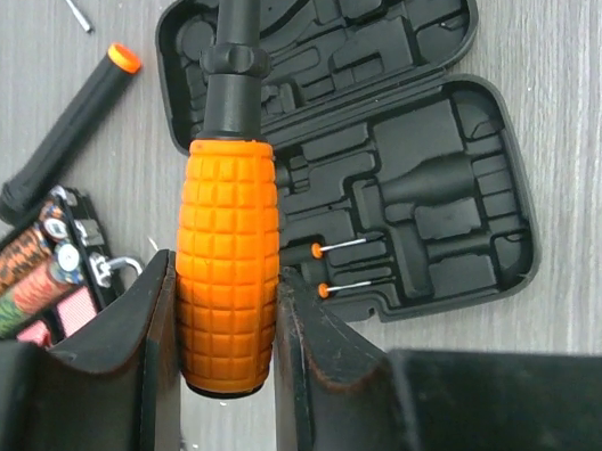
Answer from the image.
**Question:** To reach the tool case seen at (389, 133), which is stationary, would the orange handle move closer to the camera or farther from the camera?
**Answer:** farther

**Question:** Horizontally in the image, is the orange handle on the left or the right of the tool case seen at (389, 133)?
**Answer:** left

**Question:** Assess: is the orange handle narrow enough for a finger spread of 0.012 m?
**Answer:** no

